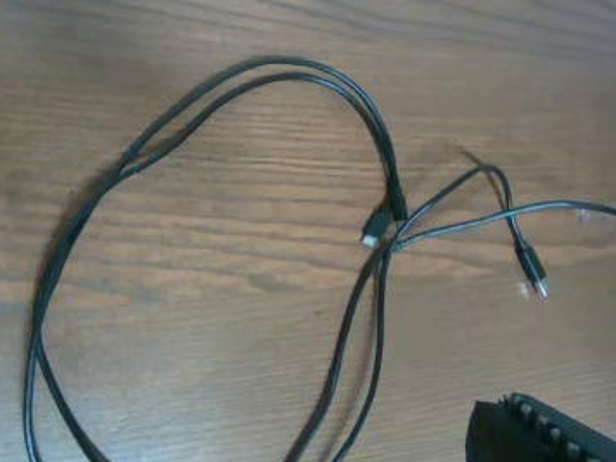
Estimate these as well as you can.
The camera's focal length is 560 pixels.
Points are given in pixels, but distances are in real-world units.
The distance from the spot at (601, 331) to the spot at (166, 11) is 43.5 cm.
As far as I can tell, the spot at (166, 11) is 38.2 cm from the camera.
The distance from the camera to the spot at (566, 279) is 50.4 cm.
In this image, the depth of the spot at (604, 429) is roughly 49.2 cm.
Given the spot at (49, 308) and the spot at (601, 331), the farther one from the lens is the spot at (601, 331).
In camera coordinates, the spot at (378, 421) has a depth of 39.8 cm.
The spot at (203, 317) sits 35.4 cm from the camera.
